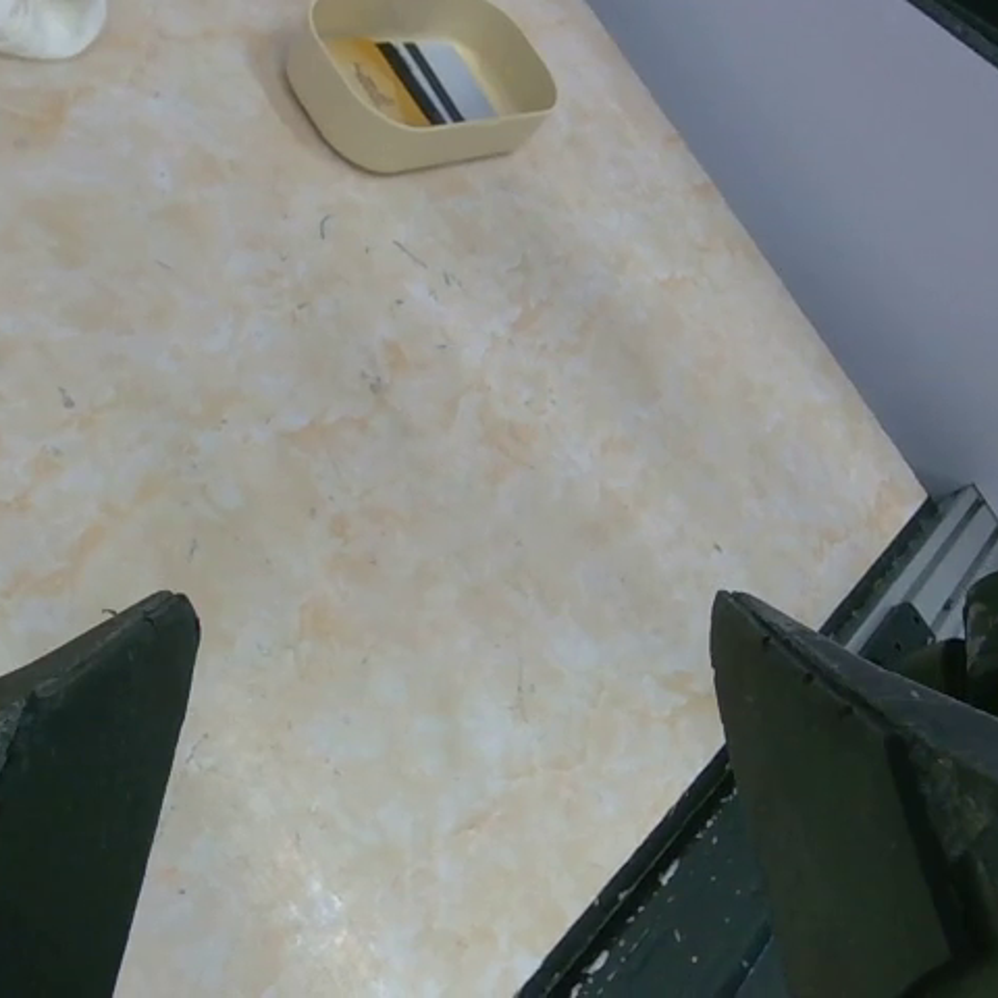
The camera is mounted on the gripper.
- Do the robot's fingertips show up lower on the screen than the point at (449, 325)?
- Yes.
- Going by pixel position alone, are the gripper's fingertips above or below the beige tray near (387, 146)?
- In the picture, the gripper's fingertips are below the beige tray near (387, 146).
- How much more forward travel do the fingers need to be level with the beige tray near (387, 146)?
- 40.2 cm along the approach axis.
